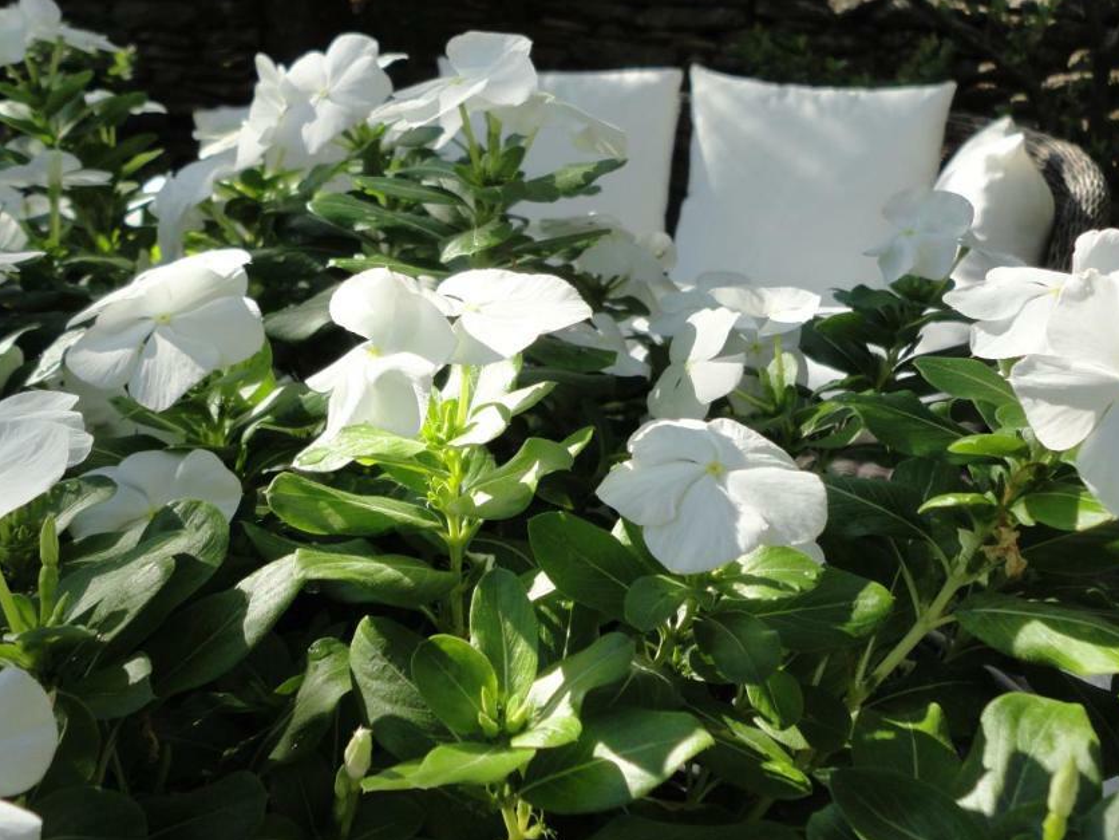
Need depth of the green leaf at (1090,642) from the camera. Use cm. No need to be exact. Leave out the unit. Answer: 30
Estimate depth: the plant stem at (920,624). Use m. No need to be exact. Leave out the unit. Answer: 0.34
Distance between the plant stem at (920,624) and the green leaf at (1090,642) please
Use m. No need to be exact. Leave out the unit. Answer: 0.04
